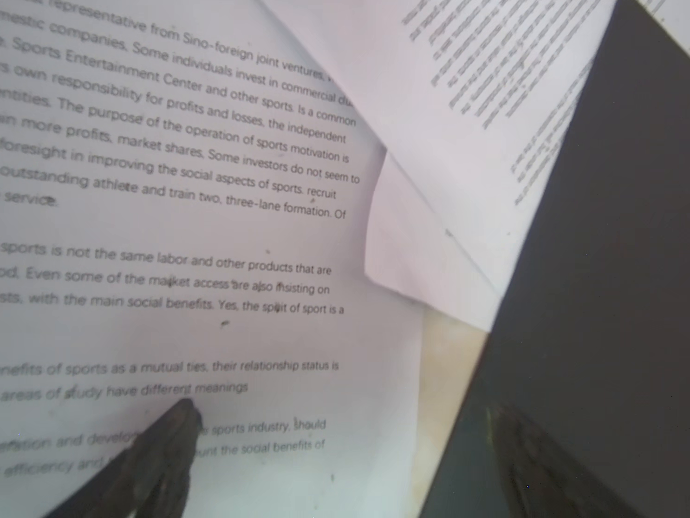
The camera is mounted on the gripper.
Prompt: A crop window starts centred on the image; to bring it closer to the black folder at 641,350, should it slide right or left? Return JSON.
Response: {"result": "right"}

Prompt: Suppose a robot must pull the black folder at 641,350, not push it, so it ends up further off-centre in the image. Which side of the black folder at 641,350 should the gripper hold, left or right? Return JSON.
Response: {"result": "right"}

